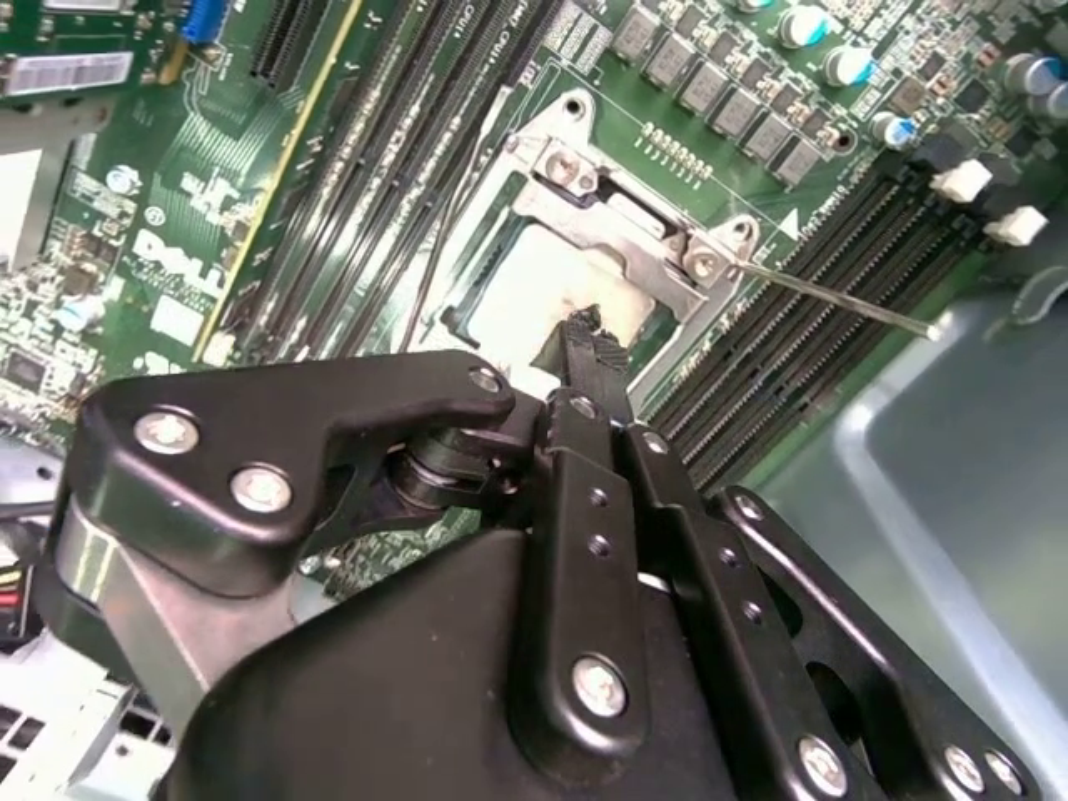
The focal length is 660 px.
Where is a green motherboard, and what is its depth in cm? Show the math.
Location: (317, 179)
Edge pixels: (44, 245), (1025, 245)
Span in the image = 1025 − 44 = 981 px
Physical span ≈ 26.5 cm
Depth = focal length × physical span / span in the image = 660 × 26.5 / 981 = 17.8 cm
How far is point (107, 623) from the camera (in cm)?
7.4
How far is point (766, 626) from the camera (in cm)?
8.5
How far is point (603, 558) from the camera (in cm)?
8.4
